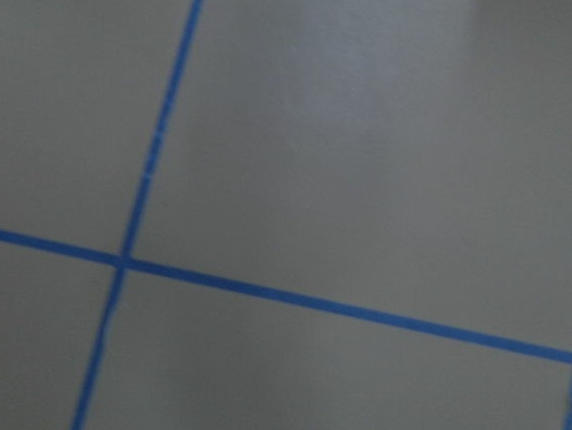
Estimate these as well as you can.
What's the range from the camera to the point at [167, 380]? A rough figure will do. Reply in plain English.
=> The distance from the camera to the point at [167, 380] is 39 centimetres.
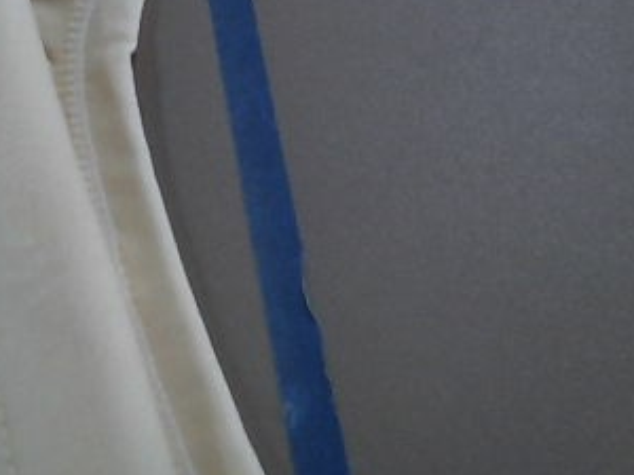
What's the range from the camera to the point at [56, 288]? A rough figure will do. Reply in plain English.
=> The distance from the camera to the point at [56, 288] is 18 centimetres.
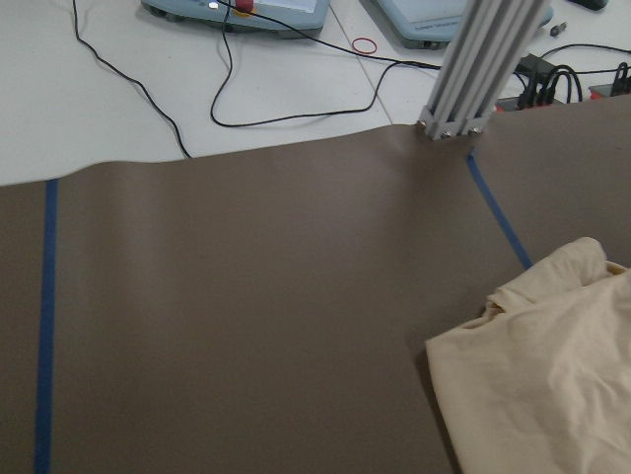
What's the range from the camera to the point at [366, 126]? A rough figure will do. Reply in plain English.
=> The distance from the camera to the point at [366, 126] is 65 centimetres.
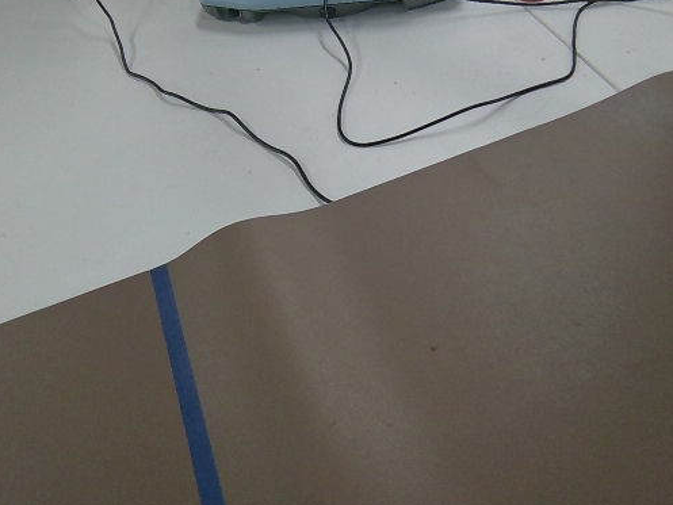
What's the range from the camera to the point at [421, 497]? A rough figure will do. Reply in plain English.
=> The distance from the camera to the point at [421, 497] is 26 centimetres.
